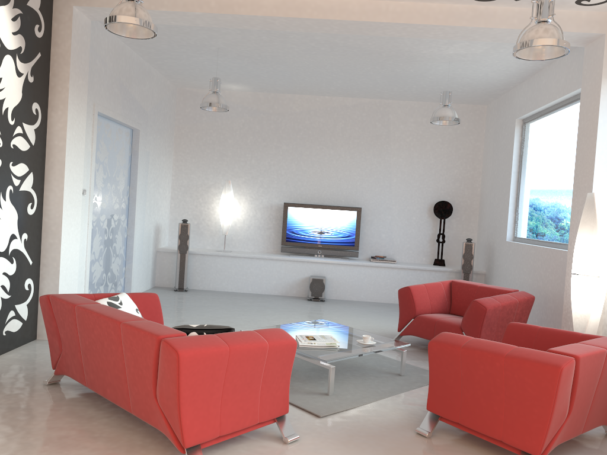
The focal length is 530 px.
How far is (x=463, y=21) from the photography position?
499cm

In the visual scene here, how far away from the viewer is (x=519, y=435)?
10.1 feet

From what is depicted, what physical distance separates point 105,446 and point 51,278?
2.63 m

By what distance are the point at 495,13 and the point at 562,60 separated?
1854 millimetres

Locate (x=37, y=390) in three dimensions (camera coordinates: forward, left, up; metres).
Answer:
(3.88, 1.97, -1.21)

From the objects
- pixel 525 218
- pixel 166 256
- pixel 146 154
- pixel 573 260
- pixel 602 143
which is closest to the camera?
pixel 573 260

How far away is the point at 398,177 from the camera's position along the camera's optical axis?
9.32 m

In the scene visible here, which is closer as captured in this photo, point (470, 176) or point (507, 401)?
point (507, 401)

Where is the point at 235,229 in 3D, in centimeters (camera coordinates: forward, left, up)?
(946, 122, -4)

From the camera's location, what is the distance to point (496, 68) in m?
6.96

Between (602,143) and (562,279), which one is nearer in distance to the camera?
(602,143)

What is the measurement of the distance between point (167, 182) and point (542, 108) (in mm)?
6046

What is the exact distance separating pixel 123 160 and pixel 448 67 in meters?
4.66

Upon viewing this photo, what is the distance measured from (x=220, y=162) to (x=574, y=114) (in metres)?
5.69

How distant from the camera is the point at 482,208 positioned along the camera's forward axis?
9.06 meters

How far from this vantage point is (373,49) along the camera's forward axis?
6505 millimetres

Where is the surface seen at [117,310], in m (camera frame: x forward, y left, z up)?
(3.40, 1.20, -0.54)

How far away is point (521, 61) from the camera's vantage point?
659 centimetres

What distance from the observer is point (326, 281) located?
8819 mm

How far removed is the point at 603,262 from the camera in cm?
456

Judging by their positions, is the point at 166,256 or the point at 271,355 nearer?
the point at 271,355

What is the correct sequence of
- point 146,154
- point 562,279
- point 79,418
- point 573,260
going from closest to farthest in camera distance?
point 79,418
point 573,260
point 562,279
point 146,154

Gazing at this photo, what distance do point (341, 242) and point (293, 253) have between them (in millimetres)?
911
